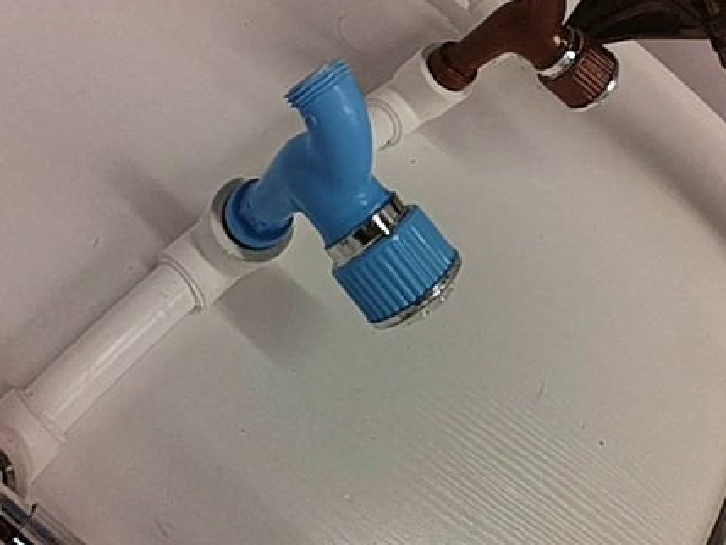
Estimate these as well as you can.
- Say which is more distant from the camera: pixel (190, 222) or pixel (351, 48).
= pixel (351, 48)
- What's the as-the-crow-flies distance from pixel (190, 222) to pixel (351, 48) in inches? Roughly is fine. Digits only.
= 7
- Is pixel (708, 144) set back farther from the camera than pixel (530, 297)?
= Yes.
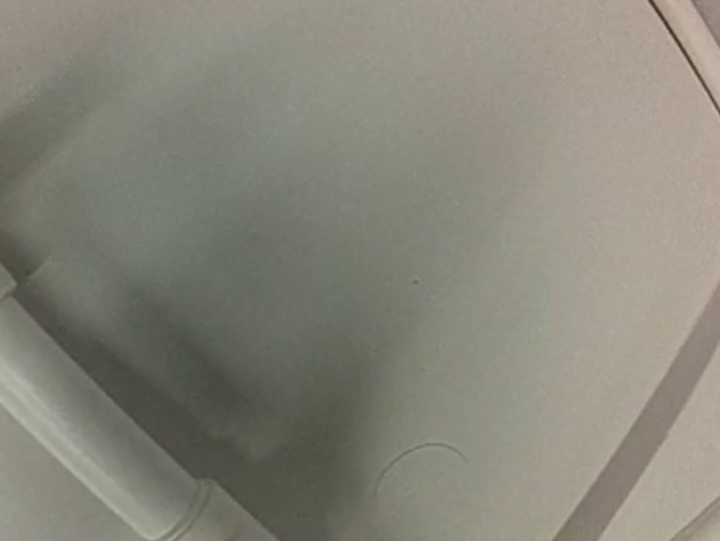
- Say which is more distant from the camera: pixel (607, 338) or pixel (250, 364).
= pixel (607, 338)
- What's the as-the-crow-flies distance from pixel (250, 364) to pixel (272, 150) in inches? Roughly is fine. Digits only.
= 3
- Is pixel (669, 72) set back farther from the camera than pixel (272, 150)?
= Yes.
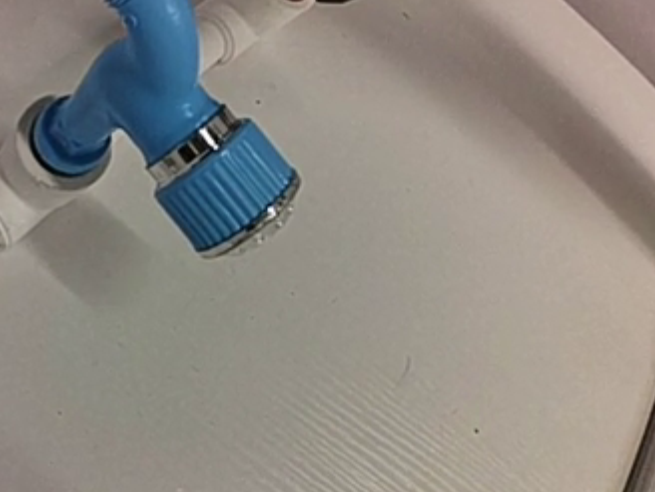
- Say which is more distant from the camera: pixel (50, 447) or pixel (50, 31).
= pixel (50, 31)
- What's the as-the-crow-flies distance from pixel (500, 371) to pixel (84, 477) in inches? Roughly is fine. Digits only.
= 8
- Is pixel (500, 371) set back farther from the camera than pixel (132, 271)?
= Yes.
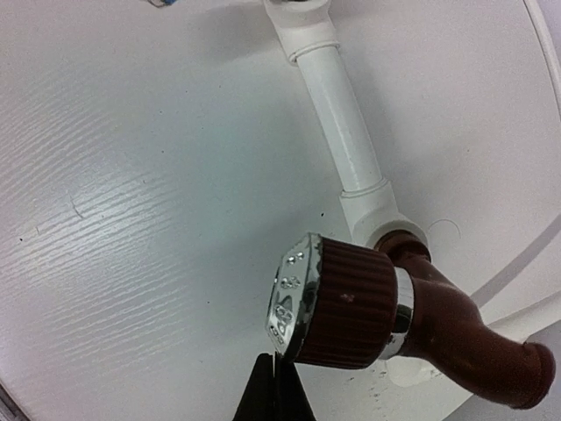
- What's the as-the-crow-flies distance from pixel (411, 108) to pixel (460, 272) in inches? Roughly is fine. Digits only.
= 6
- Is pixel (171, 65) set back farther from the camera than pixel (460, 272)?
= No.
